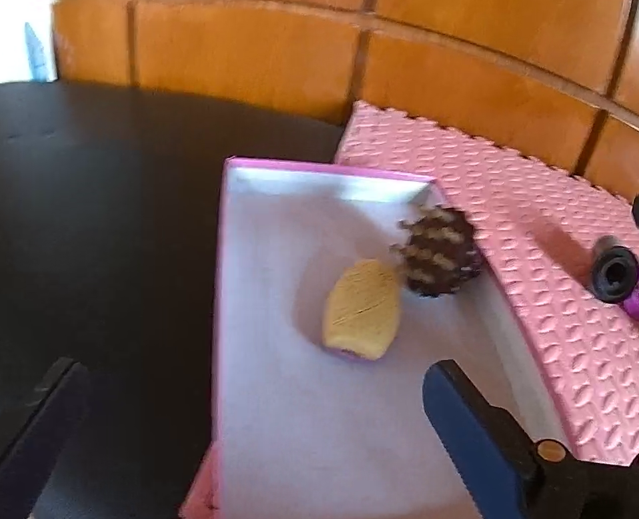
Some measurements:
the surface at (313,502) camera distance: 6.6 inches
farther from lens, the sponge near (361,310) or the surface at (351,0): the surface at (351,0)
depth gap the surface at (250,227) vs the box near (221,310): 3.5 inches
